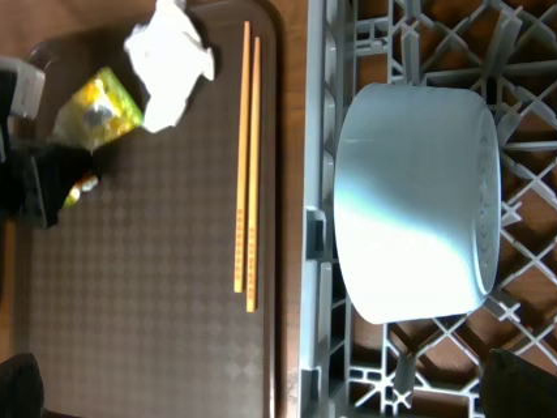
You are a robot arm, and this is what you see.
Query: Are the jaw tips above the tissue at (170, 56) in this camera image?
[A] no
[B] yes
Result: A
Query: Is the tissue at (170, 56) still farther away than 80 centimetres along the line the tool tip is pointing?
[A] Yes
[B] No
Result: B
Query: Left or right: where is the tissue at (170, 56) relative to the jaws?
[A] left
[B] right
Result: A
